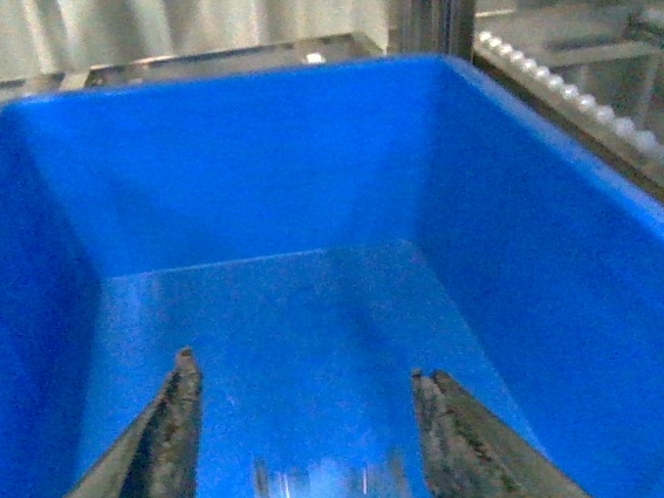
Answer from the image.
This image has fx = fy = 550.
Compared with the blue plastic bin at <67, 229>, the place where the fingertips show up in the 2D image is lower.
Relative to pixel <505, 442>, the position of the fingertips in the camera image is higher.
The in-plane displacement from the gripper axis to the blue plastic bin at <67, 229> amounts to 6.6 inches left and 5.0 inches down.
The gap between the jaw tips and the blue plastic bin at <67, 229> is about 14.9 inches.
